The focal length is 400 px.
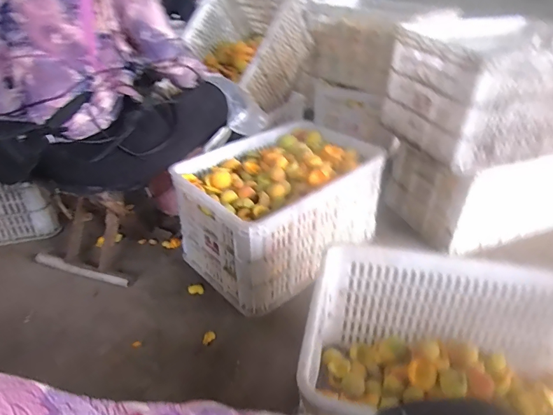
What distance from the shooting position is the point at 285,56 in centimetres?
138.4

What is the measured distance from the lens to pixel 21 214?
1139mm

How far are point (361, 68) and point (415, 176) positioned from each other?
2.072 feet

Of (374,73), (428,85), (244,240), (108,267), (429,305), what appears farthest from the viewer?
(374,73)

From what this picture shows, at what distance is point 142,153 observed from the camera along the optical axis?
0.980 metres

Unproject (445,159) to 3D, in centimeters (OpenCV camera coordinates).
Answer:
(41.1, -11.7, 98.1)

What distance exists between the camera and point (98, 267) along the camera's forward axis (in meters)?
1.145

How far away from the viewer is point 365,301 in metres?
0.809

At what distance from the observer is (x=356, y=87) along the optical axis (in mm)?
1551

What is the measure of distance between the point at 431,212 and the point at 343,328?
0.421 m

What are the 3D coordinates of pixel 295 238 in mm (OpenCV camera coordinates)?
(44, 71, 926)

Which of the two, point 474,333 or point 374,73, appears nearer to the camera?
point 474,333

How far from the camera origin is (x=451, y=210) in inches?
41.70

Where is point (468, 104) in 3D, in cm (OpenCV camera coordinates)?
(42.1, -22.7, 88.8)

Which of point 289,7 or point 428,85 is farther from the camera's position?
point 289,7

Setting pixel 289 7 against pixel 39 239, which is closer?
pixel 39 239

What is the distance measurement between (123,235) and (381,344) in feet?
2.493

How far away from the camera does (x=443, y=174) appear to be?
3.328ft

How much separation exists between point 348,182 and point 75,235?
31.81 inches

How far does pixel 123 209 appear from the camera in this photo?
43.93 inches

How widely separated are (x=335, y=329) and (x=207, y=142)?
1.894 feet

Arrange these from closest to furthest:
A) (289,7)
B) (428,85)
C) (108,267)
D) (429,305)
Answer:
(429,305) → (428,85) → (108,267) → (289,7)

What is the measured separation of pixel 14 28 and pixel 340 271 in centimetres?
82.3
